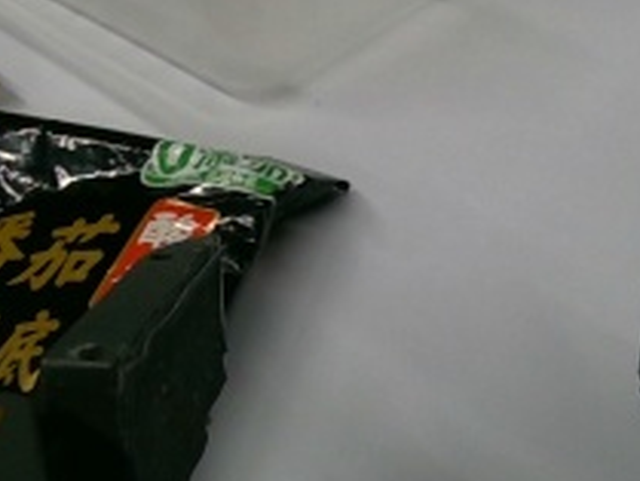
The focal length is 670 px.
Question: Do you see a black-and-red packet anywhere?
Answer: Yes.

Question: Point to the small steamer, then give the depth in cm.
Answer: I don't see the small steamer anywhere in the frame.

